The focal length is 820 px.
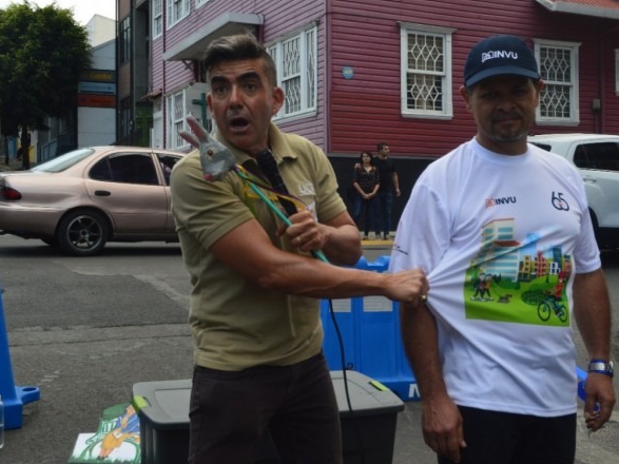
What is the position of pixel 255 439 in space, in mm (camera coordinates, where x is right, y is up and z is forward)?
(-157, -607, 2399)

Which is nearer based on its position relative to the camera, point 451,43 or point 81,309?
point 81,309

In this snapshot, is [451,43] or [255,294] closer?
[255,294]

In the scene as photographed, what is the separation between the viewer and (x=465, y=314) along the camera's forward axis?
2352 millimetres

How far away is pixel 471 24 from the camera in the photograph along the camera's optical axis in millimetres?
18588

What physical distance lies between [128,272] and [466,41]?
36.2ft

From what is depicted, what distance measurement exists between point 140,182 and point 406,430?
8.38 metres

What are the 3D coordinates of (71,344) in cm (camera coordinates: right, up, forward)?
(-200, -94, 692)

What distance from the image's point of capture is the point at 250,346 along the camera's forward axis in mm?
2370

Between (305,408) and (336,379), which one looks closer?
(305,408)

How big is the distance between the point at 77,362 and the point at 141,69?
2982 cm

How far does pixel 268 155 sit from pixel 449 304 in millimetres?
687

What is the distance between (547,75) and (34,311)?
49.0 ft

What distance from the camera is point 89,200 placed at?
1198cm

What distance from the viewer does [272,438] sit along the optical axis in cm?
259

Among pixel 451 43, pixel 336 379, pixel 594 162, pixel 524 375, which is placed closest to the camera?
pixel 524 375

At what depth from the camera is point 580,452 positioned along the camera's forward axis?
4.66 meters

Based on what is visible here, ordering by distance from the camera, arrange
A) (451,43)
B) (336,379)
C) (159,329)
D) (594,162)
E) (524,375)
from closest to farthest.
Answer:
(524,375) < (336,379) < (159,329) < (594,162) < (451,43)

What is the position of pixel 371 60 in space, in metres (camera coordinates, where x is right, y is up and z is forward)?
(1.33, 3.67, 17.44)

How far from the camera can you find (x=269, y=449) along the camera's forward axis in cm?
292

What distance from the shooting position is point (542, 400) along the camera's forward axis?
231 cm

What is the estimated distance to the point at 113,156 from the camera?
490 inches

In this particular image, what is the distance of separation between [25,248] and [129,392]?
26.2 feet
